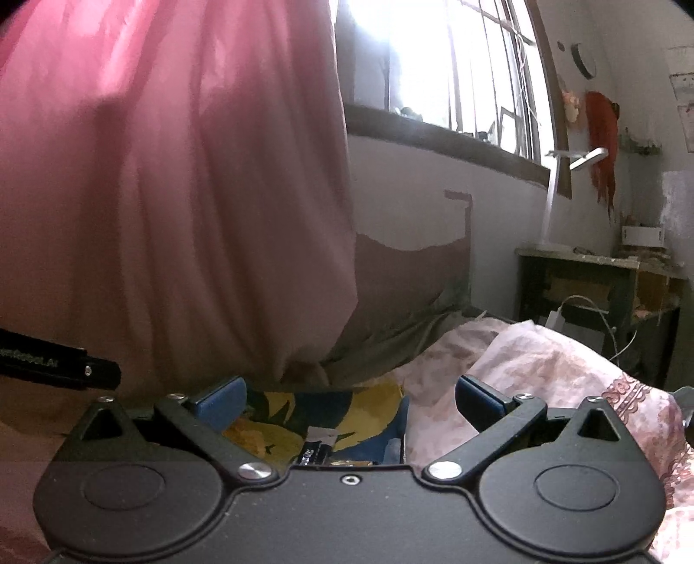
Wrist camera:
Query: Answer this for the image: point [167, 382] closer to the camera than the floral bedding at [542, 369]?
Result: No
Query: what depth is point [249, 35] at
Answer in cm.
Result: 42.2 cm
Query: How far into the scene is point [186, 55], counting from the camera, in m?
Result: 0.358 m
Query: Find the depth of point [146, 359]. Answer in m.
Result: 0.452 m
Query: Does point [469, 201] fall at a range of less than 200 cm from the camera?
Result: Yes
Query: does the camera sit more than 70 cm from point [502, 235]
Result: Yes
